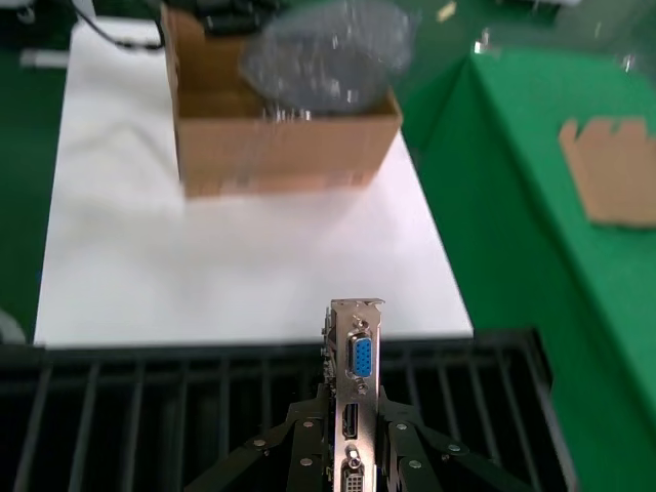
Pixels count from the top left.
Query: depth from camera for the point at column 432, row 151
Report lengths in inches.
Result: 47.4 inches.
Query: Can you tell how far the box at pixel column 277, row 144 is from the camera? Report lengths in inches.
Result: 22.6 inches.
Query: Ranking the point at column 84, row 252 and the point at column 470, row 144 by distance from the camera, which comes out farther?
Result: The point at column 470, row 144.
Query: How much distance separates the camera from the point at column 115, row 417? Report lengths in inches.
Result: 14.5 inches.
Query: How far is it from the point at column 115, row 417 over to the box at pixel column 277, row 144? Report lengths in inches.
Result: 15.3 inches.
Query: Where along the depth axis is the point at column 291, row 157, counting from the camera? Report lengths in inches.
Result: 23.7 inches.
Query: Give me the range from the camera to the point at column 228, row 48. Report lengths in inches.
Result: 25.6 inches.
